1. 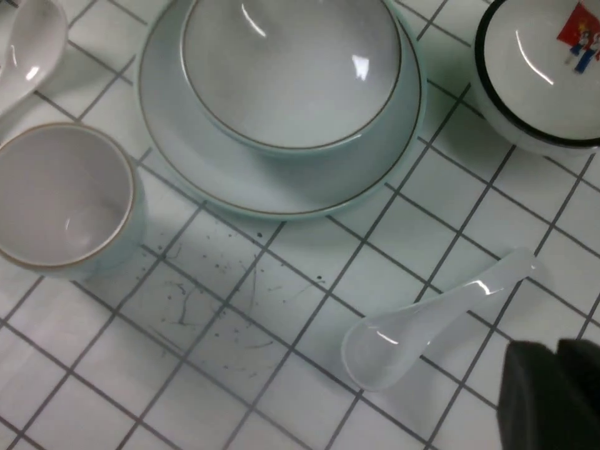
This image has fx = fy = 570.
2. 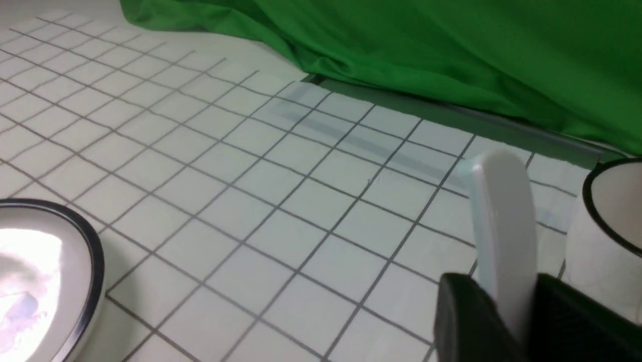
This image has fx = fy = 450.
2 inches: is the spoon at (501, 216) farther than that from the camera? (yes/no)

yes

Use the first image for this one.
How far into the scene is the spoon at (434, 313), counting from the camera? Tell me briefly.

Approximately 14.0 inches.

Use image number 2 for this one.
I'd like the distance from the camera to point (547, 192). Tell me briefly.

Around 15.0 inches.

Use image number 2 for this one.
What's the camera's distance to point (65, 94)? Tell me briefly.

20.0 inches.

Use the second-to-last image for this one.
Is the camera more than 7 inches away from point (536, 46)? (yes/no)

yes

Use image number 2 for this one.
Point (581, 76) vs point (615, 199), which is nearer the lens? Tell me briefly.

Point (615, 199), by the look of it.

